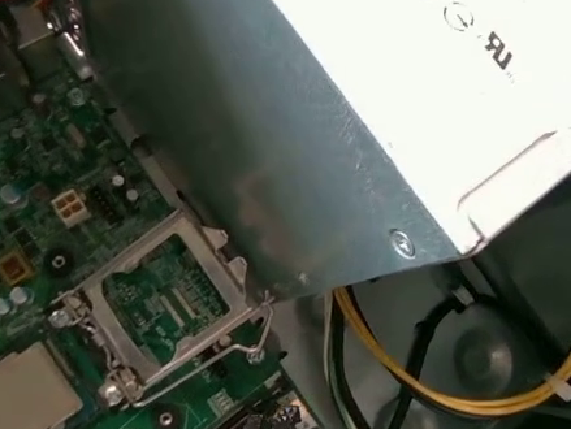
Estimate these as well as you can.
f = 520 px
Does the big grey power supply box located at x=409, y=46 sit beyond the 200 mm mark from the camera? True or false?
false
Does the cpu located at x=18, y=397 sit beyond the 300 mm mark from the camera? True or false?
false
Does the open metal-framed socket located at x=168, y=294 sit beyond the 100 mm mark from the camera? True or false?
true
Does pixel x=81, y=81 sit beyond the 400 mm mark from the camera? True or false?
false
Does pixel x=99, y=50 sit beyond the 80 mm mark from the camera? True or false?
true
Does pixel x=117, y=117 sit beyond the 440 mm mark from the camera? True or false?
false
